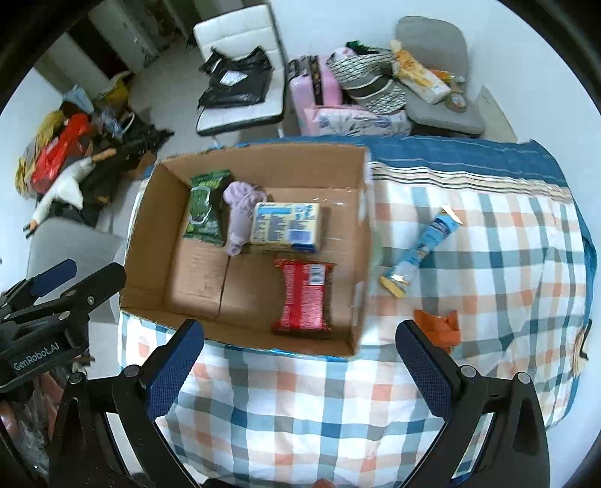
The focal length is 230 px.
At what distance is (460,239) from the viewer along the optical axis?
324 millimetres

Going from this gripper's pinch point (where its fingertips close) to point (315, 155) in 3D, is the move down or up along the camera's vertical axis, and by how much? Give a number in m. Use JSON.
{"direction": "up", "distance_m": 0.177}

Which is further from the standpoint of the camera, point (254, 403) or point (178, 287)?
point (178, 287)

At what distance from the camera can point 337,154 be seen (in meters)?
0.30

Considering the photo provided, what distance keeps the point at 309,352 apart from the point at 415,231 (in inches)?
10.06

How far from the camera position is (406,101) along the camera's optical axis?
30.94 inches

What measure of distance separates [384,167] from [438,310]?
262mm

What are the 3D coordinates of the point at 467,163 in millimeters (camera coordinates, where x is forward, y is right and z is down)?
(349, 338, -184)

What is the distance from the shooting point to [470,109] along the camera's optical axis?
0.71 m

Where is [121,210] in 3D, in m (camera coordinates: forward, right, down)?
(1.467, -1.460, -0.367)

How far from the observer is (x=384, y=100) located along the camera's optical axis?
807mm

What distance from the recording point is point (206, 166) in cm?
34.4

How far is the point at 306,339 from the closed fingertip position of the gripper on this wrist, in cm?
18.6

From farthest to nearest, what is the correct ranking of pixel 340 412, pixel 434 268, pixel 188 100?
1. pixel 188 100
2. pixel 434 268
3. pixel 340 412

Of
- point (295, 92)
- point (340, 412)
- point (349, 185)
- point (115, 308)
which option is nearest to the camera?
point (340, 412)

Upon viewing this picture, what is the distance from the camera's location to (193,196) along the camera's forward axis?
0.35 meters

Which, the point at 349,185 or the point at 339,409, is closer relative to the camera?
the point at 339,409

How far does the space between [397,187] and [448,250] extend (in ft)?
0.46

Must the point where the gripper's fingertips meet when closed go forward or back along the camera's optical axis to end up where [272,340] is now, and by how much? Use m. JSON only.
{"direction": "forward", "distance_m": 0.142}

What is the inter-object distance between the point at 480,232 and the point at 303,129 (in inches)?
40.84

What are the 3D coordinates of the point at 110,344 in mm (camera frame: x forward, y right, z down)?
(1149, -1340, 634)

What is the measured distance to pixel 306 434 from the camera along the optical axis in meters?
0.28

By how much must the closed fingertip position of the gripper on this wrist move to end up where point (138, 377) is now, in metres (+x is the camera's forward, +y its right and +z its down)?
(-0.069, -0.060, 0.008)

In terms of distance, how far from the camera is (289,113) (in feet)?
3.55

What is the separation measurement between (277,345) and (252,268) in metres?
0.15

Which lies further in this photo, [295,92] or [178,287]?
[295,92]

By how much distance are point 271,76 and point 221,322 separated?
117.3cm
